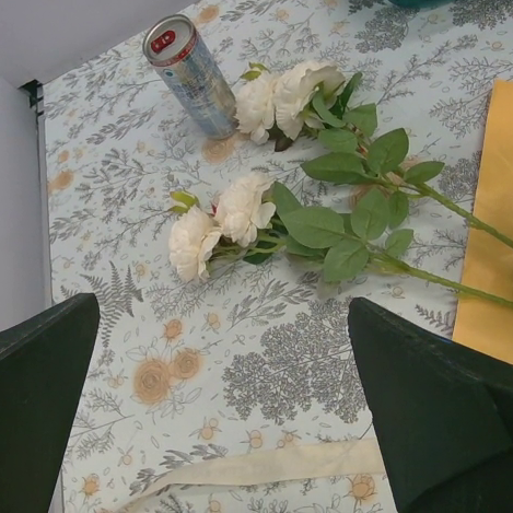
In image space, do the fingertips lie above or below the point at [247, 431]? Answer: above
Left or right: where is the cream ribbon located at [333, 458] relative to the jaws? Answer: right
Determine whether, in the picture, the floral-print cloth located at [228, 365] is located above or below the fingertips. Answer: below
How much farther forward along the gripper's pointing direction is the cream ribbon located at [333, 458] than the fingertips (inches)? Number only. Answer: 0.5
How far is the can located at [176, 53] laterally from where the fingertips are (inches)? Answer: left 1.7
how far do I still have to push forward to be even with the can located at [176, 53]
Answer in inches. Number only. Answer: 11.6
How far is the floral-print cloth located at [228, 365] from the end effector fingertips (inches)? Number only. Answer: 10.8
